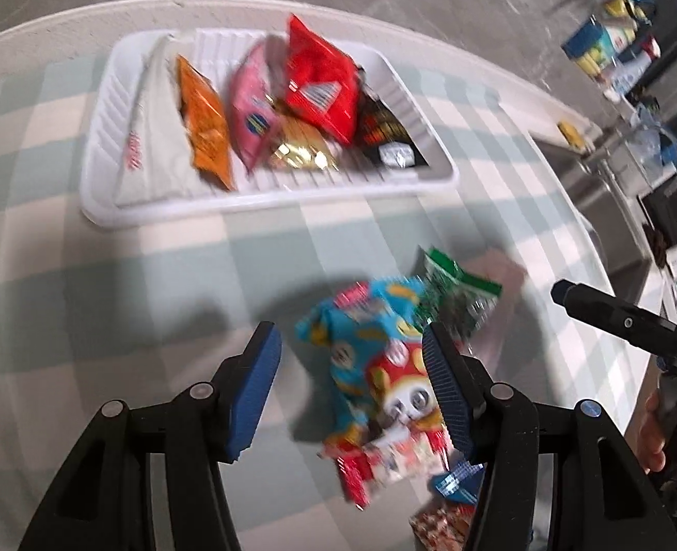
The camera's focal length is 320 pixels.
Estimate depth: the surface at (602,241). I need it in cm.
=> About 110.6 centimeters.
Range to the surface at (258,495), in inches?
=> About 5.9 inches.
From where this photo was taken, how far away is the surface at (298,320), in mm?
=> About 208 millimeters.
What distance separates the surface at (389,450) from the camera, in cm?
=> About 17.7 centimeters.
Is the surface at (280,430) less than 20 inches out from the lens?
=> Yes.
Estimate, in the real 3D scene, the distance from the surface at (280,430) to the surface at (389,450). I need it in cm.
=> About 6.8 centimeters.
